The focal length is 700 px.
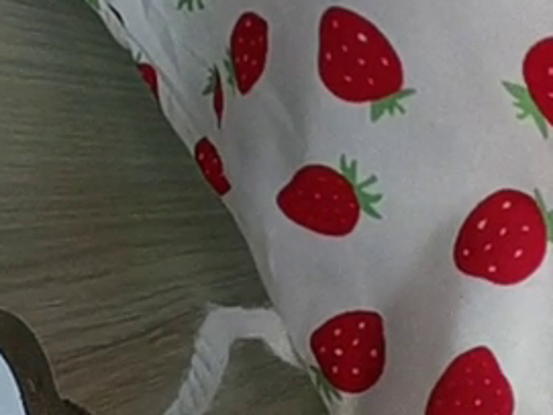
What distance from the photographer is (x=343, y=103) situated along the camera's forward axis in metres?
0.122

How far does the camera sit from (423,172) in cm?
11.6

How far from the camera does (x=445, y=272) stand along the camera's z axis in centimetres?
11.6

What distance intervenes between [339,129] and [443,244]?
0.091ft

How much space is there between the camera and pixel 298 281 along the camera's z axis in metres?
0.142

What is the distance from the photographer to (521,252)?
0.351ft

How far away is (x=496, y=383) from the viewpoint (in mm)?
112

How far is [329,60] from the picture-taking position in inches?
4.76

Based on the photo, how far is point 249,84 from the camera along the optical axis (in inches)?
5.57

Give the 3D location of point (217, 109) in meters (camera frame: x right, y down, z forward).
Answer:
(-0.014, -0.022, 0.158)

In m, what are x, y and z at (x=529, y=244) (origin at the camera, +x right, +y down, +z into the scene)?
(0.040, 0.006, 0.106)

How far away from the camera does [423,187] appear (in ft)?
0.382

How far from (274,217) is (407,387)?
0.145 ft

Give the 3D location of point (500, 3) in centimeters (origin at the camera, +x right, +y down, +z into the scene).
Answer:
(3.4, -2.8, 9.5)

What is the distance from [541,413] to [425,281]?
0.031m
